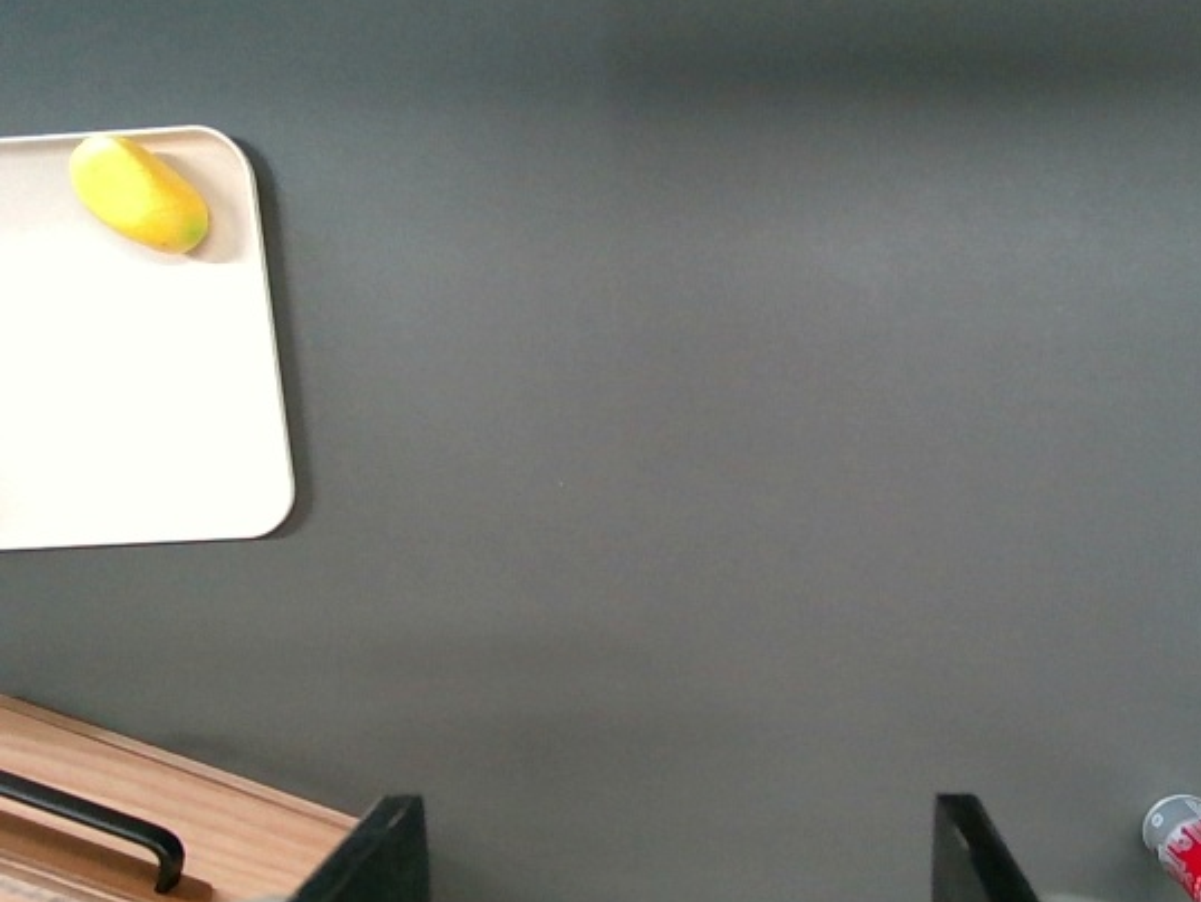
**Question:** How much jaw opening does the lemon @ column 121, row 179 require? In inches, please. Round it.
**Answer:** 2 in

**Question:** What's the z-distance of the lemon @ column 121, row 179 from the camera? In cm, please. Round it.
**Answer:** 51 cm

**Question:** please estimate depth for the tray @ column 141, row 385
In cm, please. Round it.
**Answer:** 58 cm

